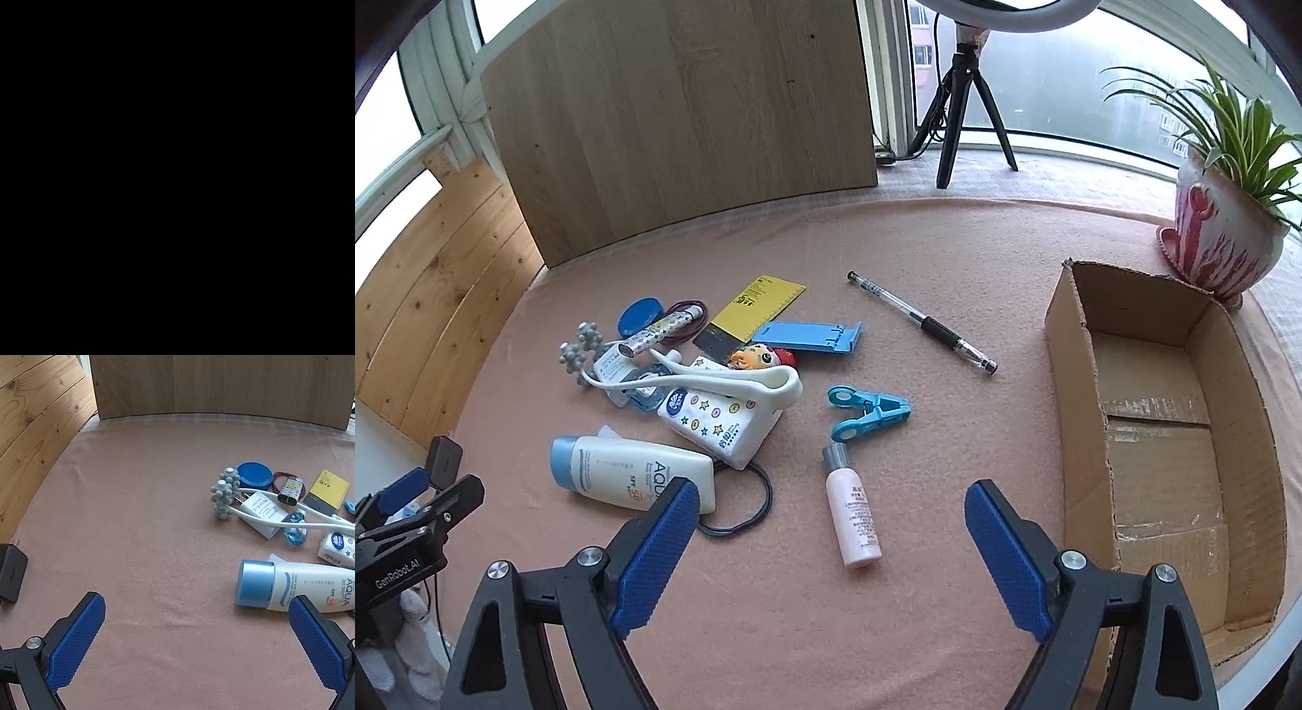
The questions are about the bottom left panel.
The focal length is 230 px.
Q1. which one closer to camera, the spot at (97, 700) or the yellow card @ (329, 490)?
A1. the spot at (97, 700)

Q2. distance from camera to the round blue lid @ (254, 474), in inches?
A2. Estimated at 11.0 inches.

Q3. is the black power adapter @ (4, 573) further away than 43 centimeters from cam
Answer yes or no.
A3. no

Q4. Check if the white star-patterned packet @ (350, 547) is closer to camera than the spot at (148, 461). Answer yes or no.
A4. yes

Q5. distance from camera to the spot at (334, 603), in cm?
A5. Somewhere near 17.0 centimeters.

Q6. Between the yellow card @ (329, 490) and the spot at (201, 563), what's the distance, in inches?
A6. About 8.5 inches.

